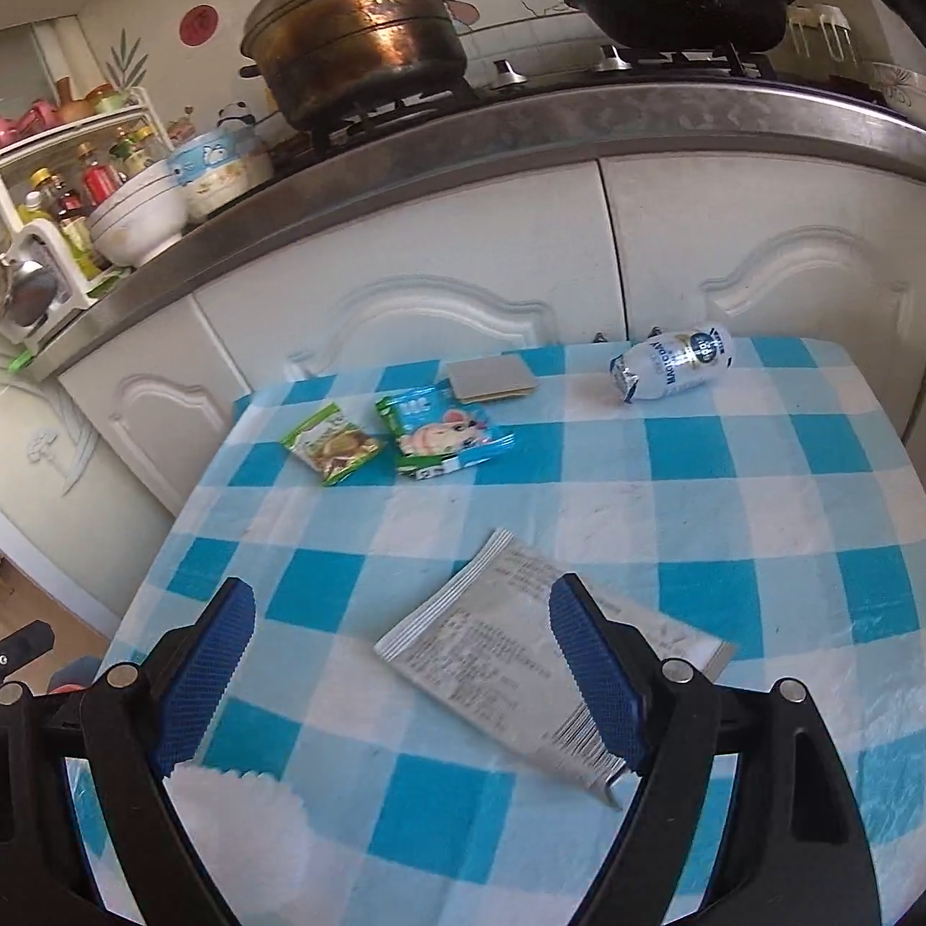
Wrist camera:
Someone behind the camera has a finger on the small bottle at (670, 364). Should I tell them to slide it right or left to reach the green snack wrapper at (330, 444)?
A: left
B: right
-> A: left
Which of the blue-and-green wrapper at (448, 436) or the silver packet at (496, 651) could a straight wire from the camera reach only using the longer length?
A: the blue-and-green wrapper
B: the silver packet
-> A: the blue-and-green wrapper
After a left-right flip of the image, is the silver packet at (496, 651) to the right or left of the green snack wrapper at (330, 444)?
A: left
B: right
-> A: left
If you edit the photo so the silver packet at (496, 651) and the small bottle at (670, 364) trade places, would the small bottle at (670, 364) then be on the left or right of the silver packet at (496, 651)?
A: left
B: right
-> A: left
